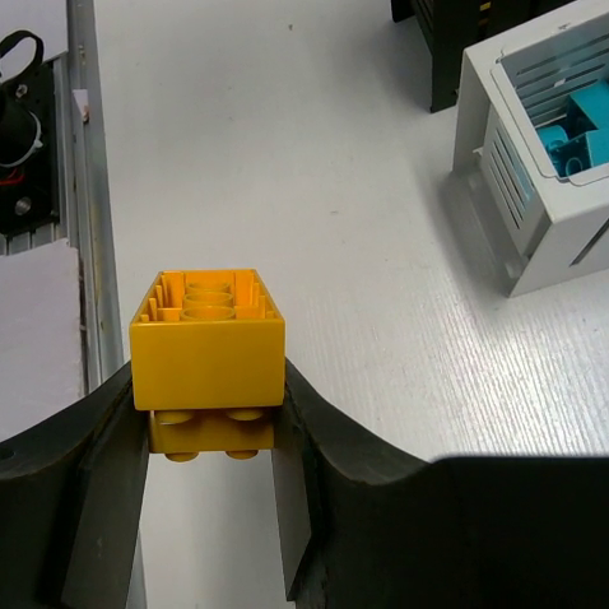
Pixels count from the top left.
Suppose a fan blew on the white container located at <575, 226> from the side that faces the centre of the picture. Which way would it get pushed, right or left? right
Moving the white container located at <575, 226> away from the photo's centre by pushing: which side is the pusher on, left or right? left
